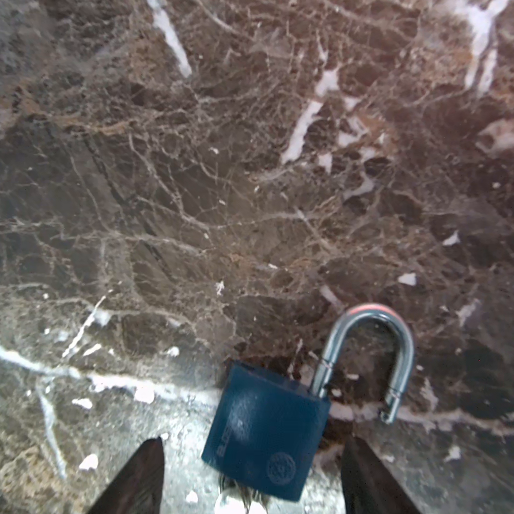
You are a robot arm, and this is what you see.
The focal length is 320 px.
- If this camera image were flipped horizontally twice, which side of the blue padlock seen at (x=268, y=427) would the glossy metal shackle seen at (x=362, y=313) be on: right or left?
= right
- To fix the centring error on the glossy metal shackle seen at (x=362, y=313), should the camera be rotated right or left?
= right
